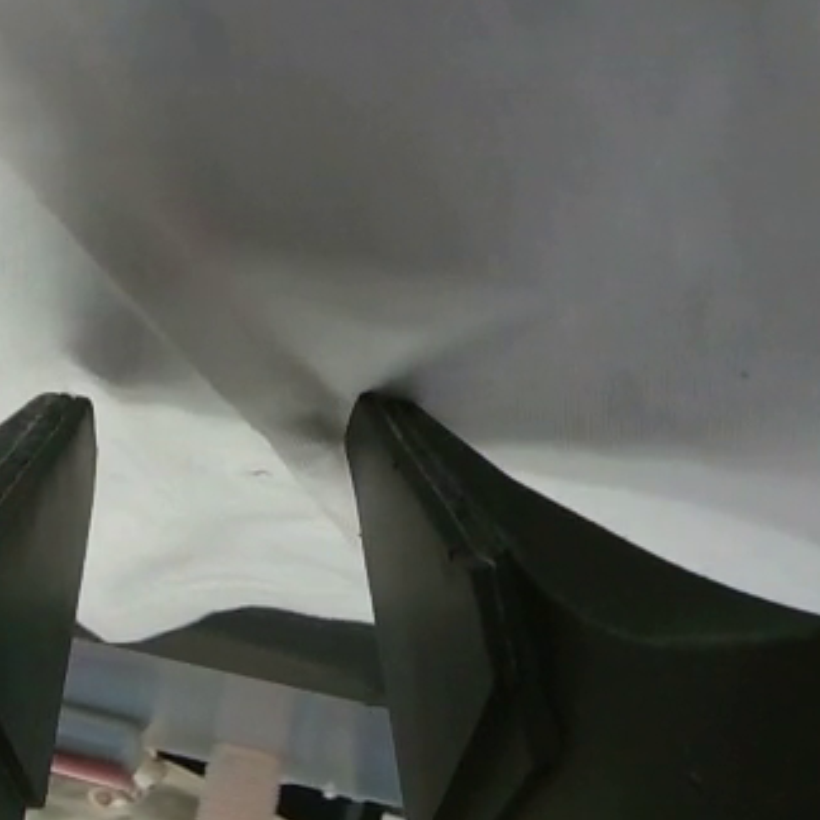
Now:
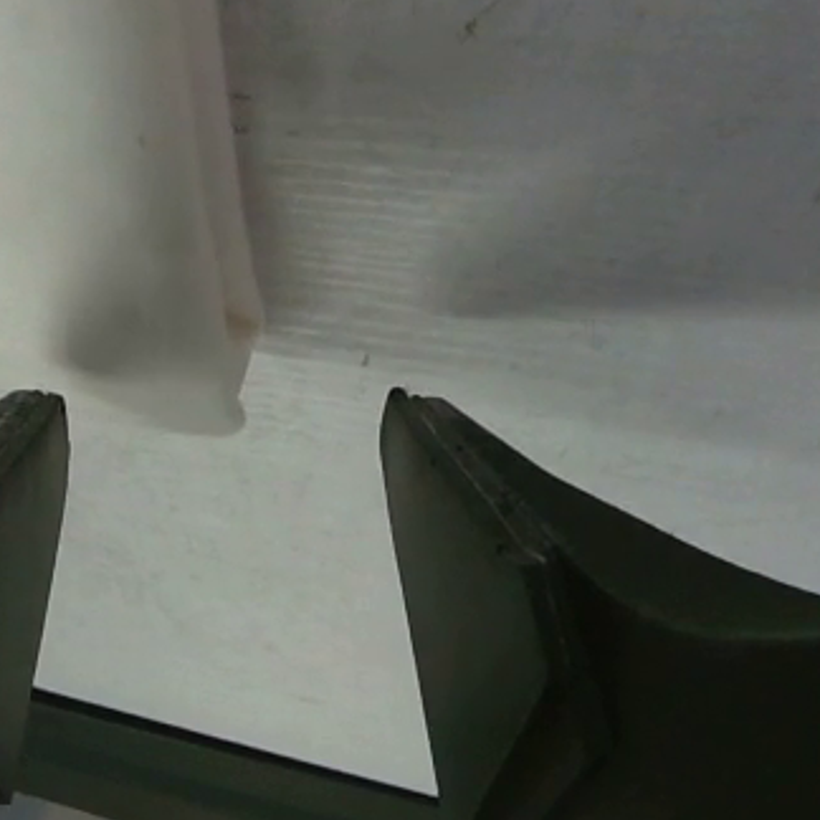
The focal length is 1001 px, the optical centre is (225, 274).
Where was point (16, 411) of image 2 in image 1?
on the gripper
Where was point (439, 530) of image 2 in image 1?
on the gripper
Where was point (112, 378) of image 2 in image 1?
moved
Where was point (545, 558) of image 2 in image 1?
on the gripper
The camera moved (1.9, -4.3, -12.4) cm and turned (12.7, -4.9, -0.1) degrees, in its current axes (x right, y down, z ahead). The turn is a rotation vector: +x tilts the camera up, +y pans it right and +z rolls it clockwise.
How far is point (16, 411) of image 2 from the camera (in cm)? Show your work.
Same point in image 1: it moves with the camera, so can't triangulate
Depth by eye ≈ 13.0 cm
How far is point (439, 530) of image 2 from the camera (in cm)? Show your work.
Same point in image 1: it moves with the camera, so can't triangulate
Depth by eye ≈ 11.3 cm
